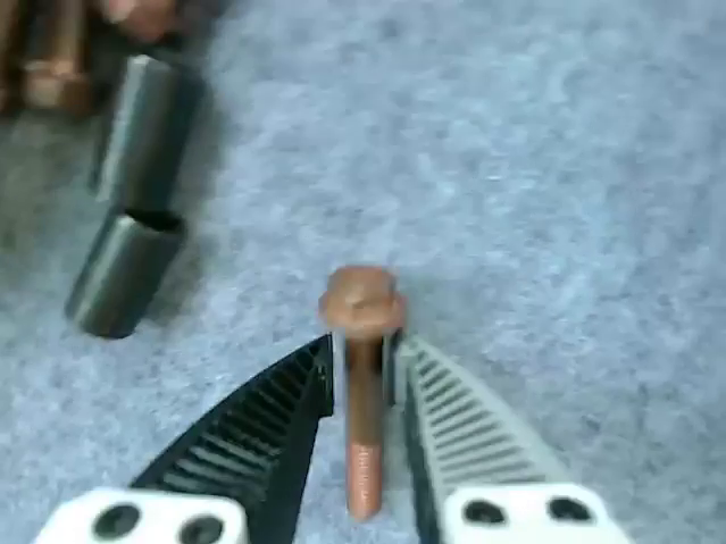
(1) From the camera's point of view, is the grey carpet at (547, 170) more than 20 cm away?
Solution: no
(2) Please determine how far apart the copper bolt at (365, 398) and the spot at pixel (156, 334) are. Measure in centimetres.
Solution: 6.0 cm
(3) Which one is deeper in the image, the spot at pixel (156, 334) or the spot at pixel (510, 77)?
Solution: the spot at pixel (156, 334)
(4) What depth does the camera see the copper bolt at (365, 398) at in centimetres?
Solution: 12.4 cm
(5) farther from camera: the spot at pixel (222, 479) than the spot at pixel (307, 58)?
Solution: no
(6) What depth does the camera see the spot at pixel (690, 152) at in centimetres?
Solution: 10.9 cm
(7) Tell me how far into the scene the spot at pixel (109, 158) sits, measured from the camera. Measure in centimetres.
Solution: 11.3 cm
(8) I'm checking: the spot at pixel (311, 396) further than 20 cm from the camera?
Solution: no
